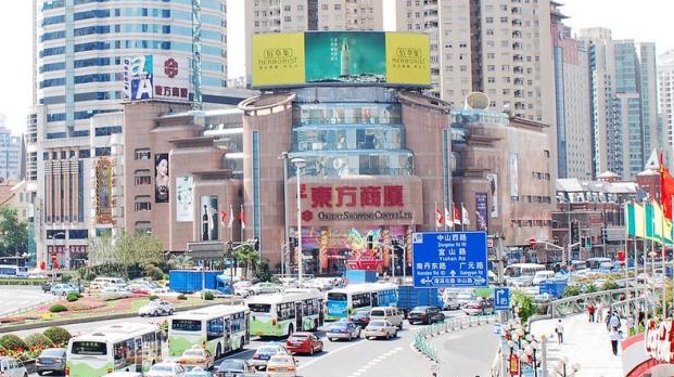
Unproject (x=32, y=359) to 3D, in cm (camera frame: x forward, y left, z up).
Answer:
(5003, 1455, -816)

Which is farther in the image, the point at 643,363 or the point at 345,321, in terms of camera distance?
the point at 345,321

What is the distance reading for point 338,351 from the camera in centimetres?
5955

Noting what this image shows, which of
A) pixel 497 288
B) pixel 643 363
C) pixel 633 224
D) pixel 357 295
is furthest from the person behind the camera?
pixel 357 295

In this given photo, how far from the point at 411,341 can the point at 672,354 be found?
123 feet

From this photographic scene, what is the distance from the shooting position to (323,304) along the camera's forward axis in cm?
7451

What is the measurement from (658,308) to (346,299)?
21.1m

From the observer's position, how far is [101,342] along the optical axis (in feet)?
139

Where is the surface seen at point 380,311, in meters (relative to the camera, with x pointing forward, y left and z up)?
(68.24, -2.79, -7.94)

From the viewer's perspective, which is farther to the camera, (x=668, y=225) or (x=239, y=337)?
(x=239, y=337)

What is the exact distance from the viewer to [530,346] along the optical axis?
43242 mm

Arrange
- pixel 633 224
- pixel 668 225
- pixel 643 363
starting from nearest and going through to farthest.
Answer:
pixel 643 363
pixel 668 225
pixel 633 224

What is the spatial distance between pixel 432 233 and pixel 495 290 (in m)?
4.04

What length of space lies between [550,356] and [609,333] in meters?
9.49

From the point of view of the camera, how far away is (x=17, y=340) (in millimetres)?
52387

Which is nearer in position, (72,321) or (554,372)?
(554,372)

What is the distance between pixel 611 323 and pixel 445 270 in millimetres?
16420

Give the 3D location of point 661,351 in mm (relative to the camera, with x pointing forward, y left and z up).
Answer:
(28667, -8710, -4384)

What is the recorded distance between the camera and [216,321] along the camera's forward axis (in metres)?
53.6

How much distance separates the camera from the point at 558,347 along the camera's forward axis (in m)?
60.8

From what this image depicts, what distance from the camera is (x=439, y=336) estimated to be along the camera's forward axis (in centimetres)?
6813

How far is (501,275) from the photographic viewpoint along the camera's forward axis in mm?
50290

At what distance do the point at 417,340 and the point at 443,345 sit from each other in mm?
3041
